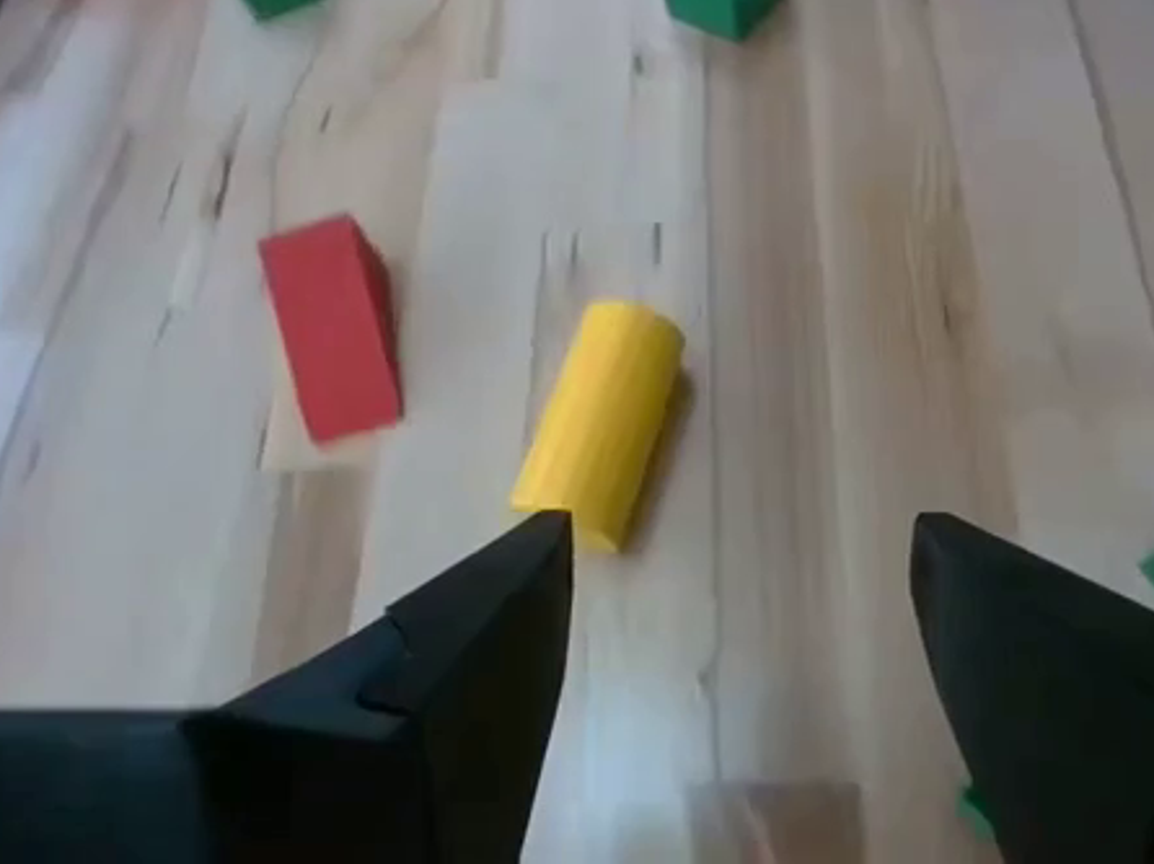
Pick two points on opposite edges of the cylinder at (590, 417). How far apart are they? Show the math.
Real size ≈ 3.0 cm
Opposite edges: (549, 401), (657, 444)
Apparent size = sqrt((657 - 549)^2 + (444 - 401)^2) = 116 px
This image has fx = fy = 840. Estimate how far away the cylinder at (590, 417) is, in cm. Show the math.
Distance from the camera = focal length * real size / apparent size = 840 * 3.0 / 116 = 21.7 cm
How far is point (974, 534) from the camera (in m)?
0.098
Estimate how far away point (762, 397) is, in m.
0.235
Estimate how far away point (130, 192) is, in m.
0.309
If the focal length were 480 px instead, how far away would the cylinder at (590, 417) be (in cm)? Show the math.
Distance from the camera = focal length * real size / apparent size = 480 * 3.0 / 116 = 12.4 cm
